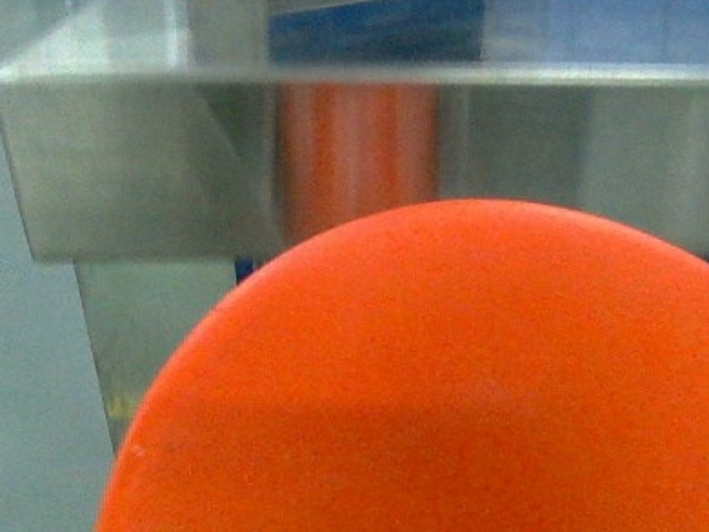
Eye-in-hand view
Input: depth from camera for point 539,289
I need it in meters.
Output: 0.069 meters.
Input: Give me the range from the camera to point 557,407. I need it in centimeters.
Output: 6.4 centimeters.
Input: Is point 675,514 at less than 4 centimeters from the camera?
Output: No.
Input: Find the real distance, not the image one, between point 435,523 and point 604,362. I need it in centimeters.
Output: 2.1 centimeters.
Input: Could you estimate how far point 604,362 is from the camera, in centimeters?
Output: 6.6 centimeters.
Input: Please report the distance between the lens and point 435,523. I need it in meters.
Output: 0.062 meters.
